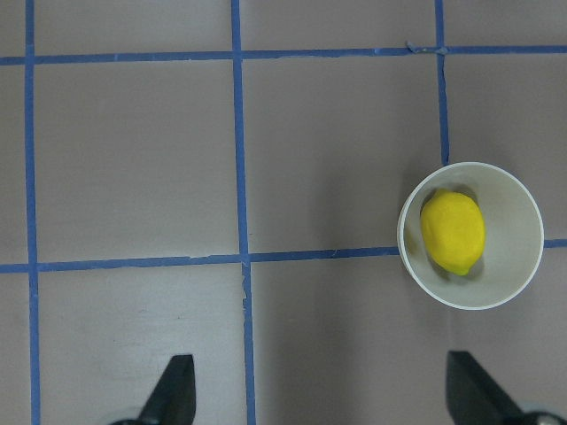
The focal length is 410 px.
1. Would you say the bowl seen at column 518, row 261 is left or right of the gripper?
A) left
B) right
B
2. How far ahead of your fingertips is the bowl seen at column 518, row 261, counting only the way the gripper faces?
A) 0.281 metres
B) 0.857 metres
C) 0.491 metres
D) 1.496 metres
A
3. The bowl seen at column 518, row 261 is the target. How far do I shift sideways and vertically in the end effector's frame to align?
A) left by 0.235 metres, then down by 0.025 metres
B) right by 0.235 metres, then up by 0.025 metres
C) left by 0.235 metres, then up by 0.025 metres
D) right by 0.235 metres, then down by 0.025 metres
D
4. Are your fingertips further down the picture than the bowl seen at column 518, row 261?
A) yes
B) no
A
